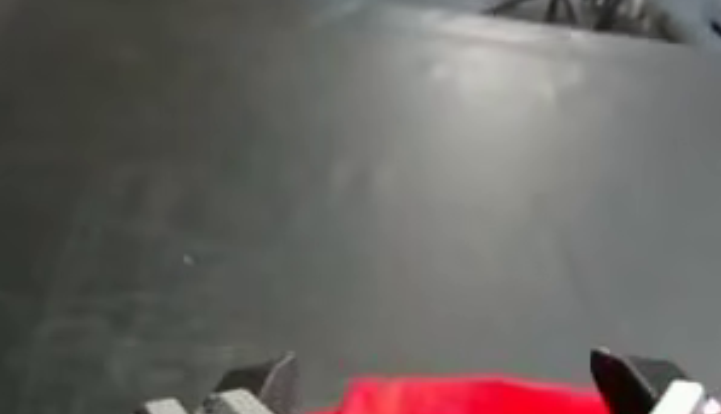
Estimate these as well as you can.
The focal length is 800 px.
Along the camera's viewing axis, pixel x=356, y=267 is 32.6 centimetres out.
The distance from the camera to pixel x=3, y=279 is 29.5 centimetres.
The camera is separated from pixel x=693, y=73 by 53.3 centimetres.
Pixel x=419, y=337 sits 29.7 centimetres from the camera.
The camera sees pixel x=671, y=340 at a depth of 31.5 centimetres.
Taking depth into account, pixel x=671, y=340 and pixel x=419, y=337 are 10.5 centimetres apart.
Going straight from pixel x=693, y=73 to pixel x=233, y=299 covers 38.2 centimetres.
